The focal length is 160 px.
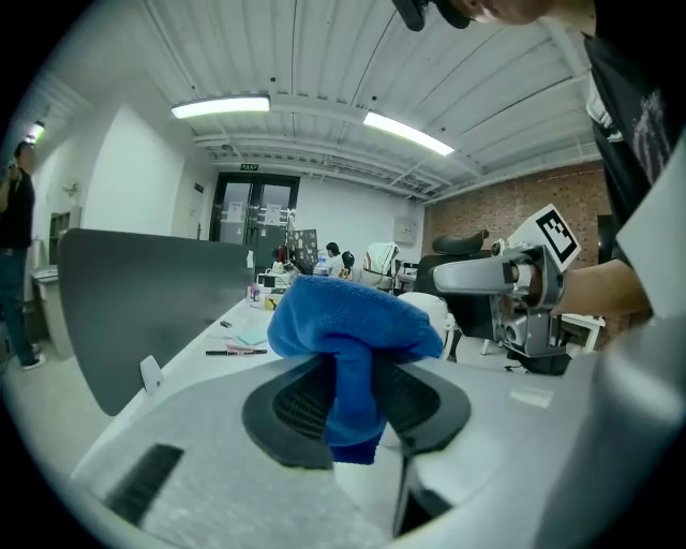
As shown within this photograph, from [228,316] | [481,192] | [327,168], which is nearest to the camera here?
[228,316]

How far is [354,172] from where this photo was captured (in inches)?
123.22

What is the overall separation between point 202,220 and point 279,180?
1813mm

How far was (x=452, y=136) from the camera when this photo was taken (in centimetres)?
170.5

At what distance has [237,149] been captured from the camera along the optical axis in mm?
2218

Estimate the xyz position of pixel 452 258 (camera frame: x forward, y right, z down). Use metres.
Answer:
(0.817, 0.588, -0.069)

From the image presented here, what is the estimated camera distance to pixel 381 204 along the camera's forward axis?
368.4cm

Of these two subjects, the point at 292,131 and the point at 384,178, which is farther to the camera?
the point at 384,178

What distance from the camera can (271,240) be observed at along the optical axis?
3.281 metres

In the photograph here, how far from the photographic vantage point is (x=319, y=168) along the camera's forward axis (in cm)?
292.7

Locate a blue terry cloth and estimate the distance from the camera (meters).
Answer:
(349, 322), 0.085 meters

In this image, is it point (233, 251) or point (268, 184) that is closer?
point (233, 251)

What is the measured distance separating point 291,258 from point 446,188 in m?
3.655

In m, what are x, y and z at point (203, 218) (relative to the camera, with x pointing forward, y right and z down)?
(2.505, -2.856, -1.052)

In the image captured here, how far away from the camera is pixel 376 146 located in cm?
230.8

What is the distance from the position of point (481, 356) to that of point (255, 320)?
2.362m

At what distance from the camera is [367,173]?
3.160 metres

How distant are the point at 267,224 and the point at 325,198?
1379mm
